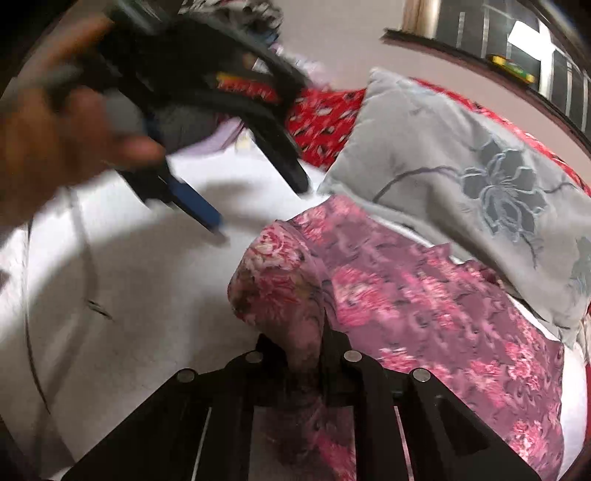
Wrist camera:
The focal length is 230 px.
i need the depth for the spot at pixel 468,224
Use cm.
25.6
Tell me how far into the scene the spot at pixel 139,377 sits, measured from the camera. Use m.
0.111
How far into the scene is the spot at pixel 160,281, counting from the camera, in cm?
17.9
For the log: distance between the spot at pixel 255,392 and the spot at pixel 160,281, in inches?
6.2
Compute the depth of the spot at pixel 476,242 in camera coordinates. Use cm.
25.5
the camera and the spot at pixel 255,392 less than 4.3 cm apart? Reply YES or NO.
NO
